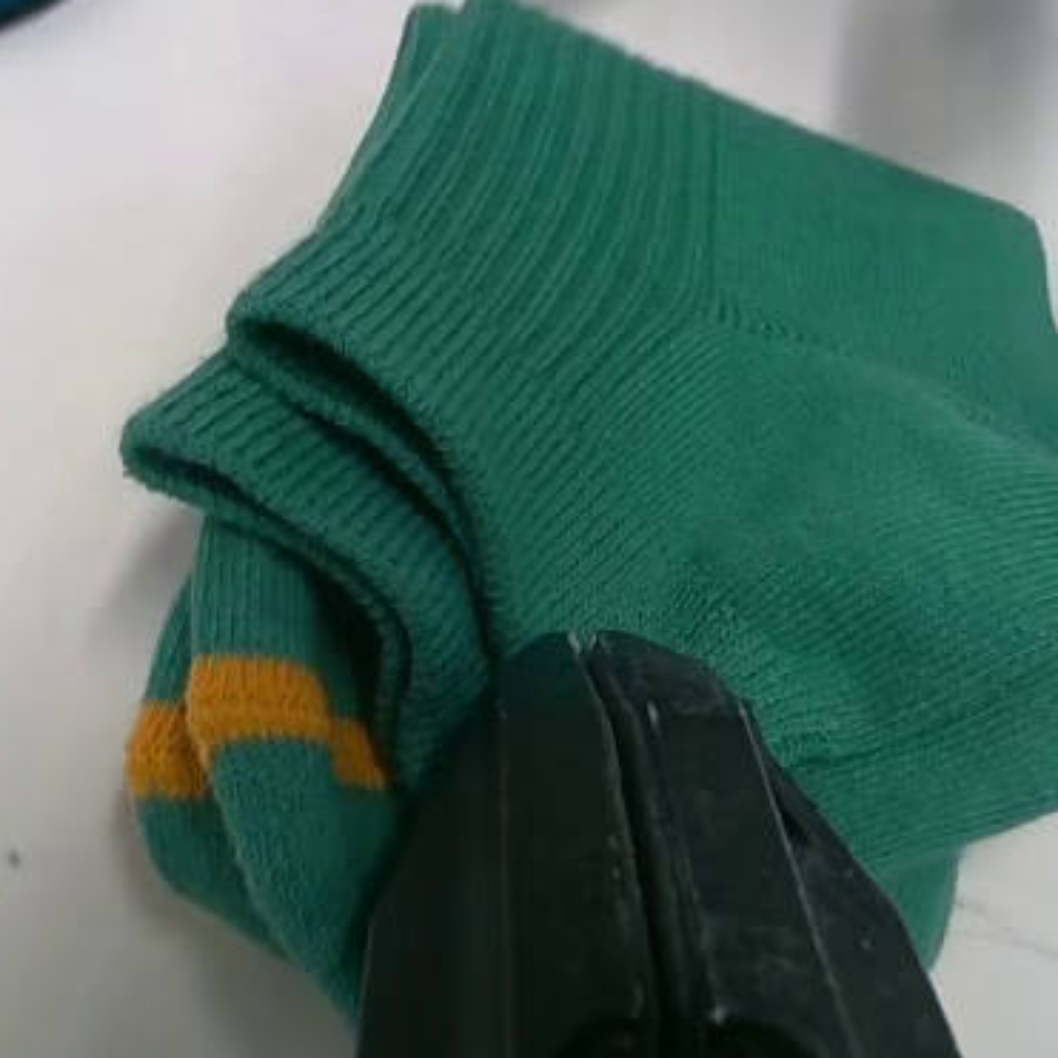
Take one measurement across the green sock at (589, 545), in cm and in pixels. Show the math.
True size ≈ 8.3 cm
Edges: (238, 301), (997, 828)
Size in the image = sqrt((997 - 238)^2 + (828 - 301)^2) = 924 px
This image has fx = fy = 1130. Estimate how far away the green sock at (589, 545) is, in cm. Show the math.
Distance from the camera = focal length * true size / size in the image = 1130 * 8.3 / 924 = 10.2 cm
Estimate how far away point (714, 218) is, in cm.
12.6
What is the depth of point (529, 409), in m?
0.099
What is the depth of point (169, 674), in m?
0.093
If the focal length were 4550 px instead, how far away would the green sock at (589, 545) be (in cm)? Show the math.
Distance from the camera = focal length * true size / size in the image = 4550 * 8.3 / 924 = 40.9 cm
